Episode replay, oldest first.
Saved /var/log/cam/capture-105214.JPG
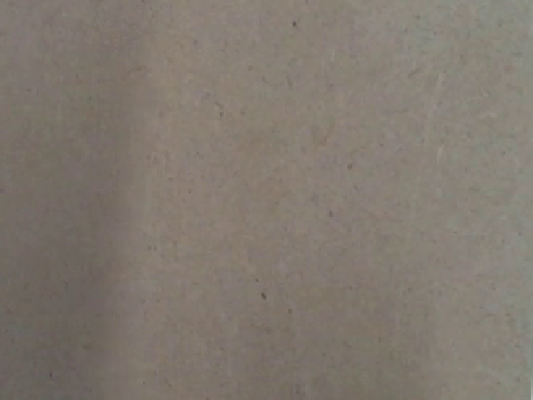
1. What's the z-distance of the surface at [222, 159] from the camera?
About 13.7 cm.
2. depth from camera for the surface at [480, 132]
About 13.2 cm.
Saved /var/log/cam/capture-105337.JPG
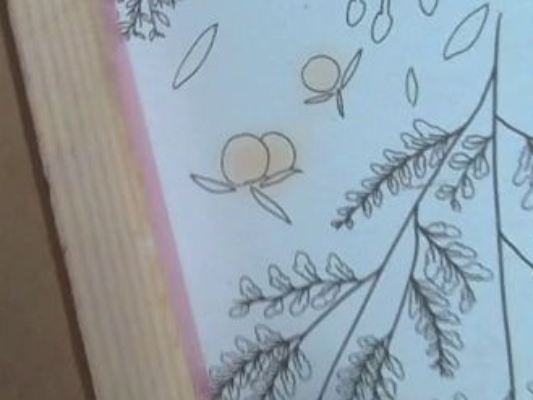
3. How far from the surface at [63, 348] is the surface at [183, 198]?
About 3.5 cm.
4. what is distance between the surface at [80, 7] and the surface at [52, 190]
About 3.0 cm.
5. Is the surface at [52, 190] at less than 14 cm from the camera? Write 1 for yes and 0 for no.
1
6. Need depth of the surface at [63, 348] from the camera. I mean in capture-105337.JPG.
About 12.1 cm.
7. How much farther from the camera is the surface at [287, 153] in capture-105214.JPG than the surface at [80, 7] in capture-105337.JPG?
2.3 cm.
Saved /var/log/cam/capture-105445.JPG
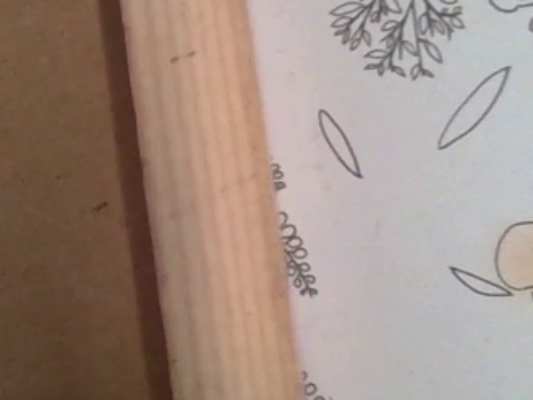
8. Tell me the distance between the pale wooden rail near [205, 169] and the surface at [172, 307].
About 1.7 cm.
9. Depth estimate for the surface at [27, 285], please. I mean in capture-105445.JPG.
About 9.7 cm.
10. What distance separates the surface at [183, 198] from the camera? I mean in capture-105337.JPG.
About 12.9 cm.
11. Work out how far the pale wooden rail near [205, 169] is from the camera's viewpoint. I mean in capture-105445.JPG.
About 8.5 cm.
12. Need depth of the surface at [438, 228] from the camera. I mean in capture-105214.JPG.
About 13.2 cm.
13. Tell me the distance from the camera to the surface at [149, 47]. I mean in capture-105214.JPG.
About 14.1 cm.
